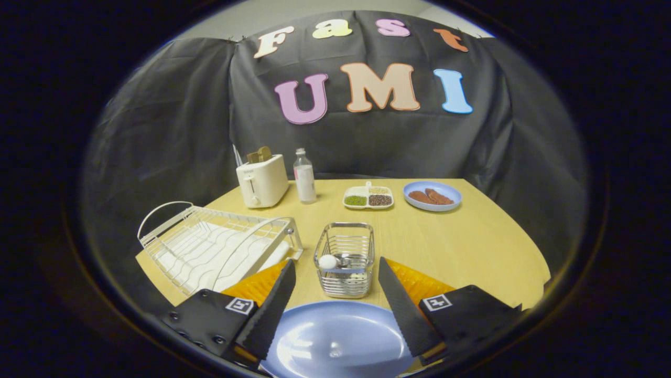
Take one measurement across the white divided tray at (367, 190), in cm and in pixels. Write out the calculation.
Real size ≈ 16.1 cm
Opposite edges: (344, 194), (392, 195)
Apparent size = √((392 - 344)² + (195 - 194)²) = 48 px
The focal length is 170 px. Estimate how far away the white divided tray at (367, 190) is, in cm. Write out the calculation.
Depth = focal length · real size / apparent size = 170 · 16.1 / 48 = 57.0 cm
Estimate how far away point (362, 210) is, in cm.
50.5
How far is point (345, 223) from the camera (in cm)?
27.7
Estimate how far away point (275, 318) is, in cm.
7.3
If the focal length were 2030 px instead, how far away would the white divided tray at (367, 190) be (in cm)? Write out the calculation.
Depth = focal length · real size / apparent size = 2030 · 16.1 / 48 = 680.9 cm
